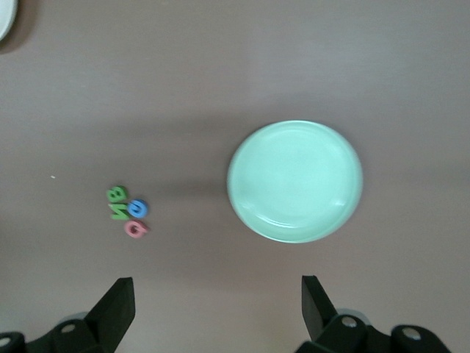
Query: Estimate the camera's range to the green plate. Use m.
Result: 0.456 m
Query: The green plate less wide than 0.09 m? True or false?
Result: false
